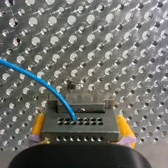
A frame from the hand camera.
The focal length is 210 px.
Of the point at <103, 12> and the point at <5, 113>, the camera is farther from the point at <5, 113>.
The range offset of the point at <100, 89> beyond the point at <136, 18> is 3 centimetres.
The estimated distance from the point at <103, 12> to the point at <15, 94> is 14 centimetres.
